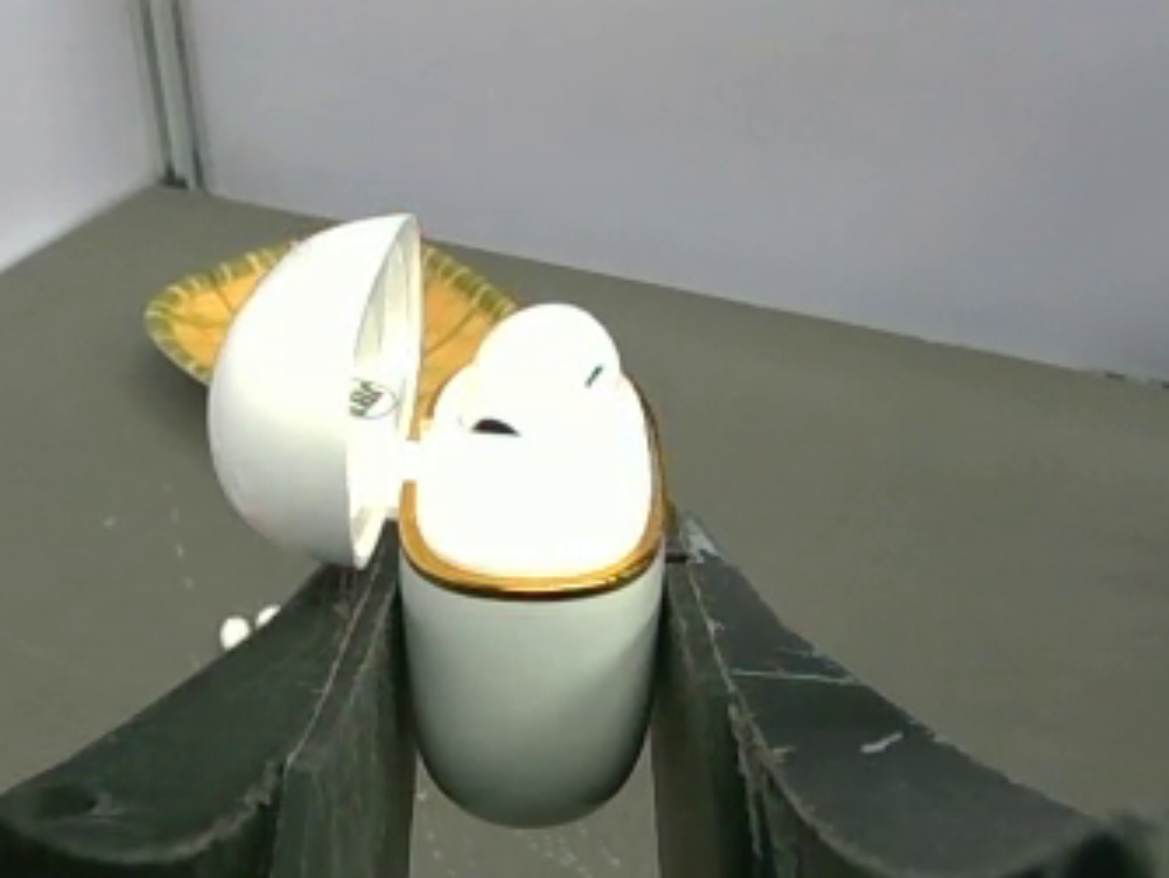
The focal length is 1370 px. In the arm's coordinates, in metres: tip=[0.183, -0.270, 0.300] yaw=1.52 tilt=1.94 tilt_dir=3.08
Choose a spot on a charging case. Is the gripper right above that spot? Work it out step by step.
Charging case: at (519, 487)
Going straight down, the gripper lands at: (534, 545)
Offset right in the picture ~ 0.000 m
Offset up in the picture ~ -0.027 m, after correcting for the viewing angle (in raw pixels, the point is above the landing spot)
Picture right, in the arm's axes = (cos(yaw), sin(yaw)) = (cos(1.52), sin(1.52)) = (0.051, 0.999)
Picture up, in the arm's axes = (-sin(yaw), cos(yaw)) = (-0.999, 0.051)
Move = offset right * picture right + offset up * picture up = 0.000 * (0.051, 0.999) + (-0.027) * (-0.999, 0.051) = (0.027, -0.001) m
Target = tip + move = (0.183, -0.270) + (0.027, -0.001) = (0.210, -0.271) m
Length of the move = sqrt(0.027**2 + (-0.001)**2) = 0.027 m
Lined up (within 0.02 m)? 0.027 >= 0.02, so no
